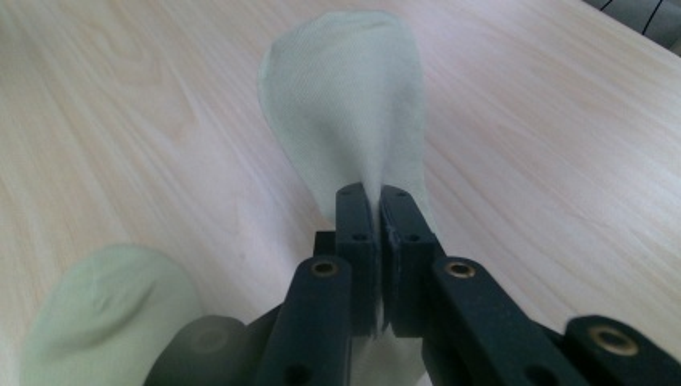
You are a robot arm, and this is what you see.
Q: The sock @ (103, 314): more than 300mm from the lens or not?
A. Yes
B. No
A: B
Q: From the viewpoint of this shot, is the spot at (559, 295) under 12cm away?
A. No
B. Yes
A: A
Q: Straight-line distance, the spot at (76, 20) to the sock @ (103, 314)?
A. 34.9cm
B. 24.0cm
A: B
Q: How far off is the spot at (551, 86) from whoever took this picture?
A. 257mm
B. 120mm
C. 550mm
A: A
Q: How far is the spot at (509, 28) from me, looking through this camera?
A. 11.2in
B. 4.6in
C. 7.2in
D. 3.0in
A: A
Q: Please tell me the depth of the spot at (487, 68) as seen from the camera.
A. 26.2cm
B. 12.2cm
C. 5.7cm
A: A
